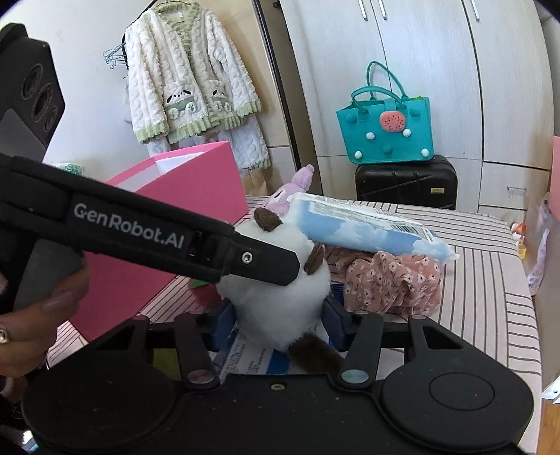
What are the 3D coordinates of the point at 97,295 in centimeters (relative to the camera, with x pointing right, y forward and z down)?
(-17.2, 20.4, 4.9)

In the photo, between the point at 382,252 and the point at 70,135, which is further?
the point at 70,135

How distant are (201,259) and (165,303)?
19.6cm

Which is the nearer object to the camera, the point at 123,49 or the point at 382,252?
the point at 382,252

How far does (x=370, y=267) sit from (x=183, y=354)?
13.9cm

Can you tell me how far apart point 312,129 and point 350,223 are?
0.937 meters

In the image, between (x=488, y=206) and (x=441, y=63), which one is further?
(x=488, y=206)

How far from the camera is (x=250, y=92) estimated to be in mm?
995

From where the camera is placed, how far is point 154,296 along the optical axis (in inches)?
10.41

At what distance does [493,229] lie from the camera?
0.723ft

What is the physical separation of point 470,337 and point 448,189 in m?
0.701

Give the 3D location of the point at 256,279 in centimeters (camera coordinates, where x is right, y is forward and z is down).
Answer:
(-0.9, 11.1, 1.5)

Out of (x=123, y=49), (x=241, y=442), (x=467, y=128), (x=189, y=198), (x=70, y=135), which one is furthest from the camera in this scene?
(x=70, y=135)

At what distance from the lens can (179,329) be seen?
0.280 feet

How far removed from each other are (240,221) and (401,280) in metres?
0.267

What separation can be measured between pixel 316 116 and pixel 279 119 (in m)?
0.257

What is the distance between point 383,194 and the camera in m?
0.782

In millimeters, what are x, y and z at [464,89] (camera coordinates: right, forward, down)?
(650, 608, -537)

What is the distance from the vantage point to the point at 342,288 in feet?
0.628

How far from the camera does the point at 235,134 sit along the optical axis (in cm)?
117.3

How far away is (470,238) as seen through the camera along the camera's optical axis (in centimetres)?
22.0

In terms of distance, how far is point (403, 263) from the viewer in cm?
15.1

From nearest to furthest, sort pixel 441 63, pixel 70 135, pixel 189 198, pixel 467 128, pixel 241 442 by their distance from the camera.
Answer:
1. pixel 241 442
2. pixel 189 198
3. pixel 441 63
4. pixel 467 128
5. pixel 70 135
